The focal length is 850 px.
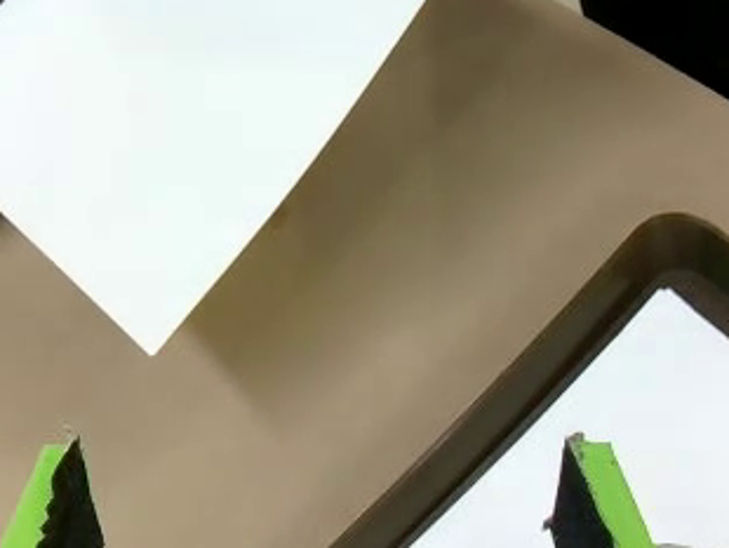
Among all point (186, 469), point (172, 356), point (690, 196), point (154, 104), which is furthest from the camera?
point (172, 356)

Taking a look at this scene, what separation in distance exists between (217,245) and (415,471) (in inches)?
6.14

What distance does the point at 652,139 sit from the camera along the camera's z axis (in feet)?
1.618

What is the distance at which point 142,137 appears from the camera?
424mm

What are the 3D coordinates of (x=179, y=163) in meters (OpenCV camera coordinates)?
(-0.093, -0.055, 0.419)

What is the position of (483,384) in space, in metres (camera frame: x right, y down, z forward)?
(0.068, 0.063, 0.478)

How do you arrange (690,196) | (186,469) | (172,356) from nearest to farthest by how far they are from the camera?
(690,196) → (186,469) → (172,356)

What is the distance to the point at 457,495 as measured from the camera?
1.474 ft

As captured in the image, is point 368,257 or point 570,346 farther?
point 368,257

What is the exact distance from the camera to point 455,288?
50.7cm

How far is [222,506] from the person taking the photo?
0.508 metres

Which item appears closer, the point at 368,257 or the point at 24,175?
the point at 24,175

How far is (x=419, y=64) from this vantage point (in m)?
0.579

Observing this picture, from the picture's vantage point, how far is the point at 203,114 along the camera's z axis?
16.51 inches

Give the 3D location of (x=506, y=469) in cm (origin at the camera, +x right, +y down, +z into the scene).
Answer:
(7.7, 10.6, 44.6)

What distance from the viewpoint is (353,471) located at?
487 mm

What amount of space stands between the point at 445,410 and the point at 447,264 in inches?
3.57

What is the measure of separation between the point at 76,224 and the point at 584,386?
0.931 ft

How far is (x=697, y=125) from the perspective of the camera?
0.485 m

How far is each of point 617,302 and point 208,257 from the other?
22.0 centimetres

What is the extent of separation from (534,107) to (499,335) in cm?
15.4

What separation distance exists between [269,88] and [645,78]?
9.79 inches

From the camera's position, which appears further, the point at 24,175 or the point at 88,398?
the point at 88,398
